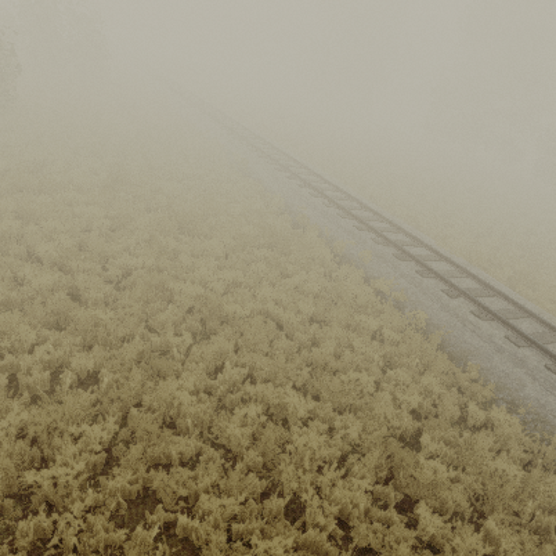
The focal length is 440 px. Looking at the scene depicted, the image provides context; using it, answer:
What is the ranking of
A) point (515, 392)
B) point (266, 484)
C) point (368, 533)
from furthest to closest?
point (515, 392) > point (266, 484) > point (368, 533)

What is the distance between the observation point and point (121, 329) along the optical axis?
8.41 metres

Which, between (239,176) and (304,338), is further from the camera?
(239,176)

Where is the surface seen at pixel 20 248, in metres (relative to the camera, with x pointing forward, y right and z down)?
(10.68, -5.79, -0.60)

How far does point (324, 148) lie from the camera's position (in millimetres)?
32936

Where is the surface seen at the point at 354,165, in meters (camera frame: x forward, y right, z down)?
(28.39, 4.96, -6.97)

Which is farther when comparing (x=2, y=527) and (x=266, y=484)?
(x=266, y=484)

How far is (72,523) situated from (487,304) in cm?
1151

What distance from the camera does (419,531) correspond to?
5830mm

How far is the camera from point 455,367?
953 cm

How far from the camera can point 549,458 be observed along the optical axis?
7164 millimetres

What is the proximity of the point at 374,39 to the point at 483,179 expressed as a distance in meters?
29.4

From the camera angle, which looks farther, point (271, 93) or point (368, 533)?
point (271, 93)

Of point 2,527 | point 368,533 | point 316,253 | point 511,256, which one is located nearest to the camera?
point 2,527

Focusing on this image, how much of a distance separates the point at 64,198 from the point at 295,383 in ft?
30.8

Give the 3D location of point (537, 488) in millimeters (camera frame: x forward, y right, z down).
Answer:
(6617, 4252, 3457)

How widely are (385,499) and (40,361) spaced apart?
233 inches

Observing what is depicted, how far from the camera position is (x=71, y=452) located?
18.9 ft

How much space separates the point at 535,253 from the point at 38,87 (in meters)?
27.9

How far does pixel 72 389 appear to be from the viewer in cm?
733
